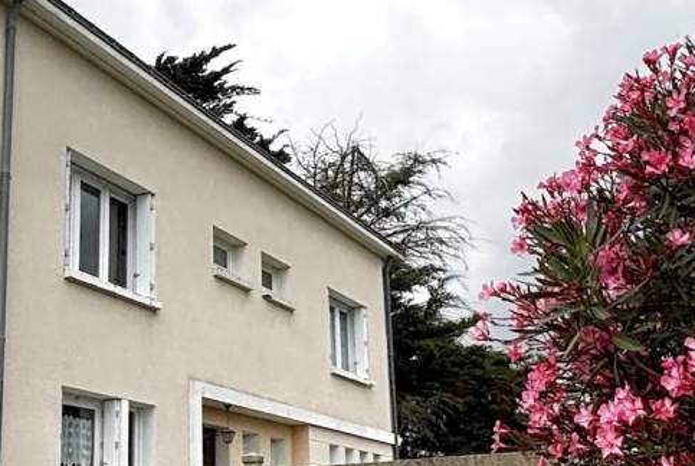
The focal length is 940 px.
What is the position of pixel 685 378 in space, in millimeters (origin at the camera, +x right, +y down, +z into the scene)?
(732, 327, 2154)

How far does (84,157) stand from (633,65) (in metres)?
7.32

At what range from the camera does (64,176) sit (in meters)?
8.94

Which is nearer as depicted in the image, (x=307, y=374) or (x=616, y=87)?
(x=616, y=87)

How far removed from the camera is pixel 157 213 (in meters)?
10.3

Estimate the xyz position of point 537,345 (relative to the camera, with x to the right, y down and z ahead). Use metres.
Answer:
(0.51, 0.31, 2.64)

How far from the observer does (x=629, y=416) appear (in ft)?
7.35

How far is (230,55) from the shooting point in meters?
21.8

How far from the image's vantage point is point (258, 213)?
41.8ft

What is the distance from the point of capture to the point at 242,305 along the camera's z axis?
11.7m

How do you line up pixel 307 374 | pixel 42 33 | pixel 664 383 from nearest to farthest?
pixel 664 383
pixel 42 33
pixel 307 374

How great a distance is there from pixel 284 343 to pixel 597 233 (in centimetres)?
1043

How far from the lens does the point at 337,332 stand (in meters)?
15.3

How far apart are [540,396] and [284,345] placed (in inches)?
401

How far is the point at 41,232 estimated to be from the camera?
27.4 feet

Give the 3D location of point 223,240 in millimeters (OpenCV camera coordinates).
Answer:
(-1617, 109, 12079)

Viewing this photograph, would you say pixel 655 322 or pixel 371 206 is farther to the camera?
pixel 371 206

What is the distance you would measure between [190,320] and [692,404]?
8726 millimetres

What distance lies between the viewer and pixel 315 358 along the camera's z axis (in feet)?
44.4

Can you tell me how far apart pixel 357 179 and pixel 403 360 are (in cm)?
563

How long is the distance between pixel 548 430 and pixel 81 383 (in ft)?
21.8

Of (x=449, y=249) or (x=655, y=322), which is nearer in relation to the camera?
(x=655, y=322)

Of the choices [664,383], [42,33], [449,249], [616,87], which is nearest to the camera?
[664,383]
